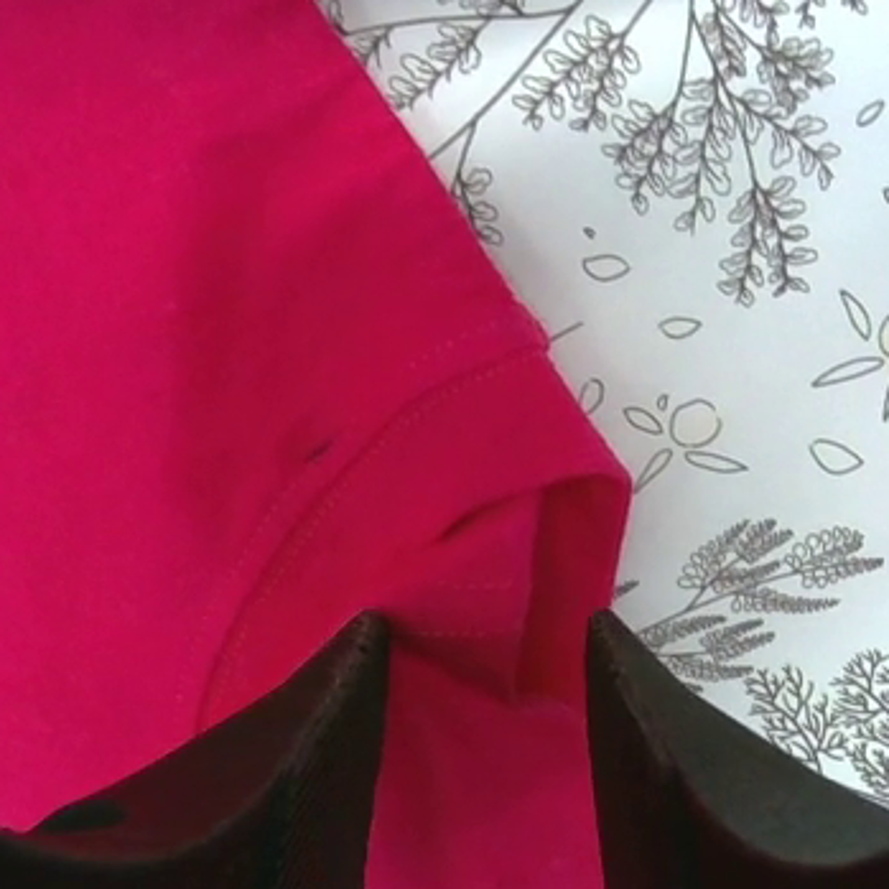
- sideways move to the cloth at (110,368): left: 2 inches
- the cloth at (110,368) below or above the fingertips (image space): above
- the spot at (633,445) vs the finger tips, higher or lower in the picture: higher
